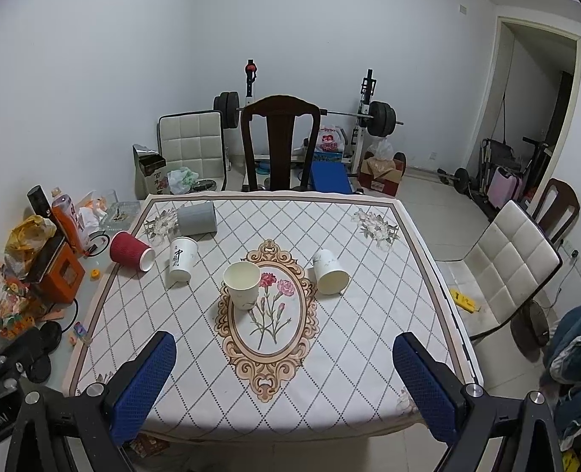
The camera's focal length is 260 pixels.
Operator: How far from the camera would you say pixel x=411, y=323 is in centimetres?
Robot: 52.8cm
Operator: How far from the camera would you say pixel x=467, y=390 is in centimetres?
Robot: 6.5cm
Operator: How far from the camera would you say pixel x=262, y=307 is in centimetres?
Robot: 54.5cm
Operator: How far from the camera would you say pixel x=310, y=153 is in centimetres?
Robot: 143.5cm
